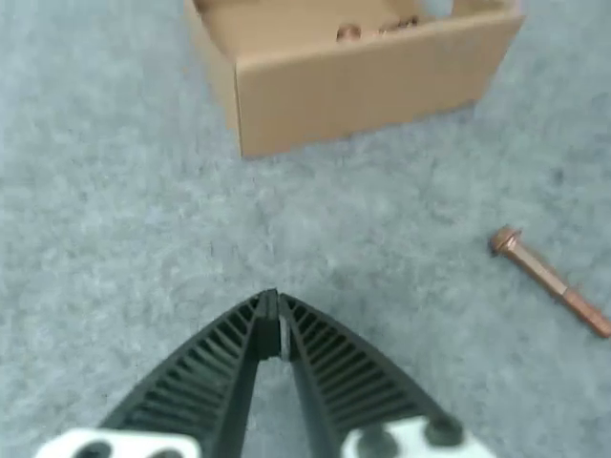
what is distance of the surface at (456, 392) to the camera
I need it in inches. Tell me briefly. Relative to the camera, the surface at (456, 392) sits at a depth of 8.1 in.
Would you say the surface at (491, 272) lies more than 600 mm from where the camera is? Nope.
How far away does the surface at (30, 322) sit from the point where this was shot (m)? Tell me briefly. Along the camera's viewing axis, the surface at (30, 322) is 0.210 m out.
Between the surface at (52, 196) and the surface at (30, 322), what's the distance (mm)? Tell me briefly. Measured point to point, the surface at (52, 196) and the surface at (30, 322) are 79 mm apart.
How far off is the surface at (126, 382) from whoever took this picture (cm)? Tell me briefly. The z-distance from the camera to the surface at (126, 382) is 19.8 cm.
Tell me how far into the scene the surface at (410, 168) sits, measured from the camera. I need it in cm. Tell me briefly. The estimated depth of the surface at (410, 168) from the camera is 28.4 cm.
